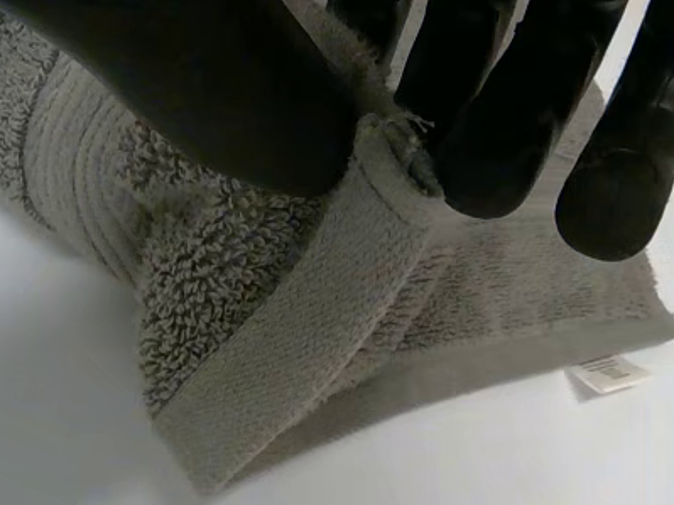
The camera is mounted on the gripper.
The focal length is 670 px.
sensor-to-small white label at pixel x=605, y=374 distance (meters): 0.30
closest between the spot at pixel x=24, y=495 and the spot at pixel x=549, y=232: spot at pixel x=24, y=495
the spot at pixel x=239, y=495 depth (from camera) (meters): 0.19
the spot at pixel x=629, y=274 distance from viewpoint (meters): 0.33
